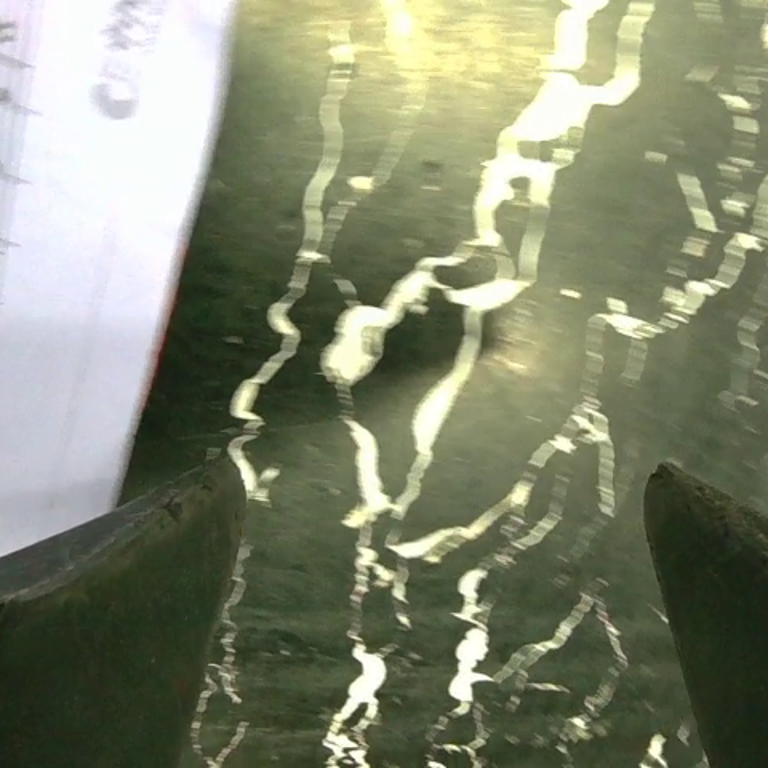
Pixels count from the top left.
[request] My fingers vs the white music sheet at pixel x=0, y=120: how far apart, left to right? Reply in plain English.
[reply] For the white music sheet at pixel x=0, y=120: 78 millimeters left.
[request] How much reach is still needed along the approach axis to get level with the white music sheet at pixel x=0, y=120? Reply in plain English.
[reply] About 32 millimeters along the axis.
